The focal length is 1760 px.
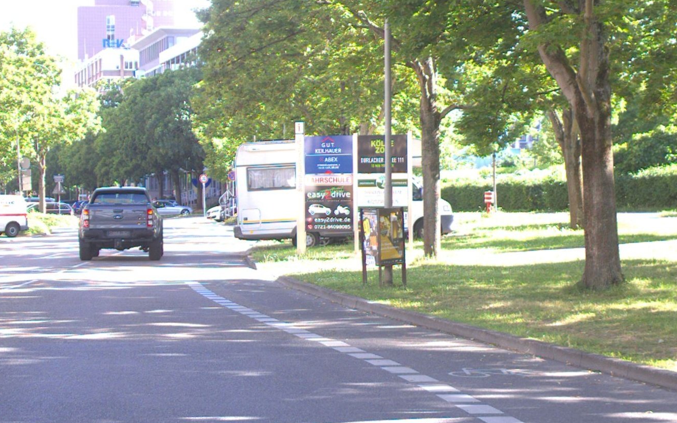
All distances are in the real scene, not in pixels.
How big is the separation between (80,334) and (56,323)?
1.86 m

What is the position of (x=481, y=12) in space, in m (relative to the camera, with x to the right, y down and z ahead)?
(2.08, -2.87, 25.60)

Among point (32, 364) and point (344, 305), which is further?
point (344, 305)

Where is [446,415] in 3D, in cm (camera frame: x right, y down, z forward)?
(76, 143, 1247)

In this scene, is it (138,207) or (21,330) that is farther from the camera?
(138,207)

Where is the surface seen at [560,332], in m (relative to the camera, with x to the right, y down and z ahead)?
(2.39, 1.30, 18.95)

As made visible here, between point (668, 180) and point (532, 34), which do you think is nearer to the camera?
point (532, 34)

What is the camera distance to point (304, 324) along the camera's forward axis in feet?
71.1

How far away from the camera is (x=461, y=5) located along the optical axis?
25.3m

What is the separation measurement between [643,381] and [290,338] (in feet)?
17.9

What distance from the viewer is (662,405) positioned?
43.8ft

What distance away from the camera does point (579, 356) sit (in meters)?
16.3

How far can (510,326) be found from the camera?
65.8 ft

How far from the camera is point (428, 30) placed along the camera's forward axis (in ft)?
90.0

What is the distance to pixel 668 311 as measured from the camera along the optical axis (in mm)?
21309

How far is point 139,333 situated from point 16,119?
5607cm

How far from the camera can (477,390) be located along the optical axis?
1405 centimetres

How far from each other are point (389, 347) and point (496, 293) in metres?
7.97

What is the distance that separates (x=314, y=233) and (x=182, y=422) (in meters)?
30.1

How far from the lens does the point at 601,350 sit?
55.7 feet

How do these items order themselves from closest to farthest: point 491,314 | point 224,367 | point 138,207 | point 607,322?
point 224,367 < point 607,322 < point 491,314 < point 138,207

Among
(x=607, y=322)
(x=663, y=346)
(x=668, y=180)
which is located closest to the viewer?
(x=663, y=346)

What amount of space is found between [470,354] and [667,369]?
2.79 m
